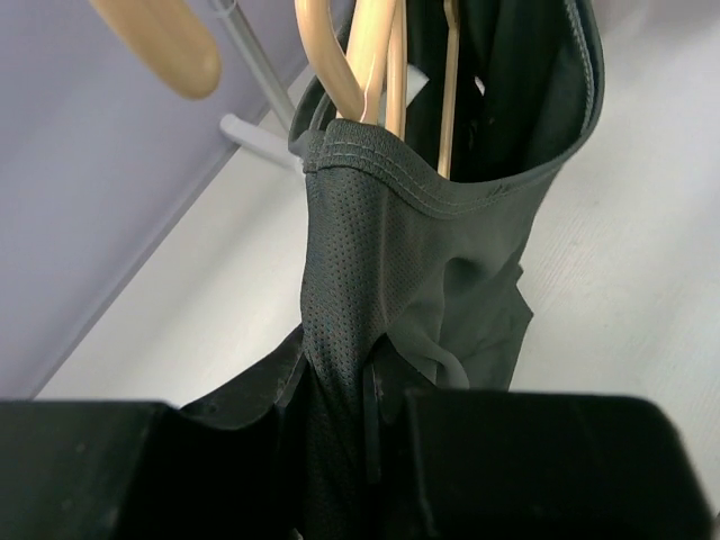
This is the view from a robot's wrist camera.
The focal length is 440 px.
Does pixel (176, 189) or pixel (488, 417) sit farther from the camera?
The more distant is pixel (176, 189).
Depth estimate for pixel (386, 270), please. Round it.
5 inches or so.
How far away does pixel (595, 309) sit from the point where this was shot? Round it.
Close to 18 inches.
Who's farther from the camera here, pixel (250, 304) or pixel (417, 180)?
Pixel (250, 304), I'd say.
What's the distance to pixel (352, 518) from the camera position? Round it.
Around 4 inches.
